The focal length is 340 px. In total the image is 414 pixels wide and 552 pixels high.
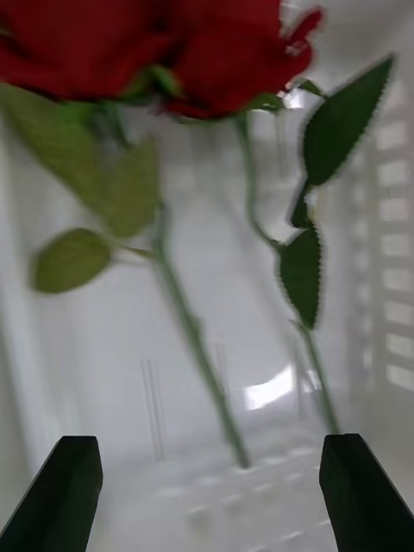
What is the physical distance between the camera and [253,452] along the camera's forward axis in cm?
24.2

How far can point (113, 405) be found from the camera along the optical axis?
0.213 metres

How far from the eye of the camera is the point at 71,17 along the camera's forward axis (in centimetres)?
12.9

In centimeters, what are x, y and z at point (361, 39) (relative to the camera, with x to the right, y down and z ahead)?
(10.7, -16.1, 22.6)

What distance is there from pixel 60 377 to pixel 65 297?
1.91 inches

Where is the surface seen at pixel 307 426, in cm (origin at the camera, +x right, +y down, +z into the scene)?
(7.9, 11.2, 25.3)

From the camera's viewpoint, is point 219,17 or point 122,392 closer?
point 219,17

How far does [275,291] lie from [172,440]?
0.122 meters

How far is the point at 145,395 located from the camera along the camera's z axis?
21.8 centimetres

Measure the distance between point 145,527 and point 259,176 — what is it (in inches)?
9.52

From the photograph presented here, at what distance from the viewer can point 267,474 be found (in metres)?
0.243

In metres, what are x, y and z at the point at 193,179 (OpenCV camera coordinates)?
(-0.006, -0.061, 0.213)

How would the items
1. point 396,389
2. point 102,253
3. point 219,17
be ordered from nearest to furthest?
point 219,17, point 102,253, point 396,389

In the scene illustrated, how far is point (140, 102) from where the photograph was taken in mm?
197

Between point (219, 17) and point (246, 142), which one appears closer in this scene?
point (219, 17)

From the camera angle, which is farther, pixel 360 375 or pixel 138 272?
pixel 360 375

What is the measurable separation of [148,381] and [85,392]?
0.127ft

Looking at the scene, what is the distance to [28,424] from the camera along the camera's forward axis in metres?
0.208

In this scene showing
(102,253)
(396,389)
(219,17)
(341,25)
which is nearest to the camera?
(219,17)

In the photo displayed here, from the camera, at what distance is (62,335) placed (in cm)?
20.1

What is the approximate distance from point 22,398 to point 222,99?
0.204 metres

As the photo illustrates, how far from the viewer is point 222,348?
0.229 m

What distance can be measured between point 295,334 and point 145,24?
20.1cm
